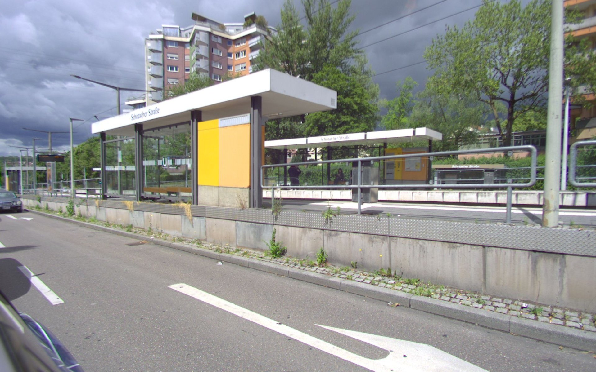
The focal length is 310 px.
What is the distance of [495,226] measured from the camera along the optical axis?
3.63 metres

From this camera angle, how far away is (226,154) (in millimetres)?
7049

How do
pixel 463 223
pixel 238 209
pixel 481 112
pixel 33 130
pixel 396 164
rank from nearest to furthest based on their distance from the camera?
1. pixel 463 223
2. pixel 238 209
3. pixel 396 164
4. pixel 481 112
5. pixel 33 130

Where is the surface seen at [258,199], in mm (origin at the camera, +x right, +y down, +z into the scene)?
(-728, 294, 6490)

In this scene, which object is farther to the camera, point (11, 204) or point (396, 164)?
point (11, 204)

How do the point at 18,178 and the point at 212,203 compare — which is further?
the point at 18,178

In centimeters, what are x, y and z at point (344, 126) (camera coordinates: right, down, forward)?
(585, -653, 3536)

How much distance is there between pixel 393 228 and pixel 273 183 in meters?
2.62

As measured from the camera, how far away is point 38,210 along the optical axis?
64.6 ft

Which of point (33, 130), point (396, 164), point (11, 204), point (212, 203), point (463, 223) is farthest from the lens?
point (33, 130)

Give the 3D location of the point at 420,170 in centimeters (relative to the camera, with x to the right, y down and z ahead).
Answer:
(607, -66, 1480)

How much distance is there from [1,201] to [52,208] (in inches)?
167

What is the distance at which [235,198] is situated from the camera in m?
6.88

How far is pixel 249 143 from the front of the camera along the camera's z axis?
6566mm

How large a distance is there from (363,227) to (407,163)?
11500 millimetres

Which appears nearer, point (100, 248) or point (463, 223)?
point (463, 223)

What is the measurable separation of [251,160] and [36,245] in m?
6.49

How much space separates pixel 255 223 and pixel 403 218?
124 inches

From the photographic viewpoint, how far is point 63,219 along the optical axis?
14643 mm

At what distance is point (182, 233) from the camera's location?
8434mm

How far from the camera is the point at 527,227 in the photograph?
3420 millimetres

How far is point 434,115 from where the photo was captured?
110 feet

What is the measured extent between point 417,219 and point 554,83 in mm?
2076
